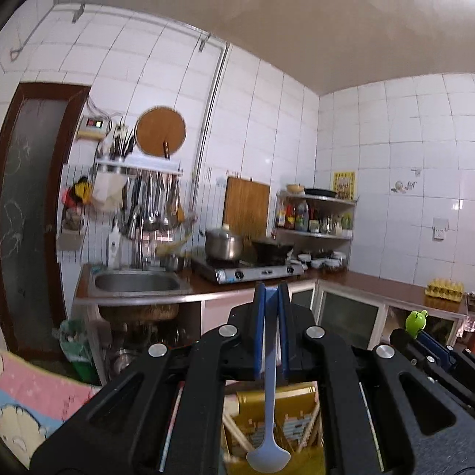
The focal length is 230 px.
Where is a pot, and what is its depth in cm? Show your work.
Pixel: (223, 244)
Opposite edges: (205, 249), (242, 238)
Size in the image = sqrt((242 - 205)^2 + (249 - 238)^2) = 39 px
Real size ≈ 23.8 cm
Depth = focal length * real size / size in the image = 230 * 23.8 / 39 = 140.4 cm
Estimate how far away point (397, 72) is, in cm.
151.2
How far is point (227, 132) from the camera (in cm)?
162.5
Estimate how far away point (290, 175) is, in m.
2.142
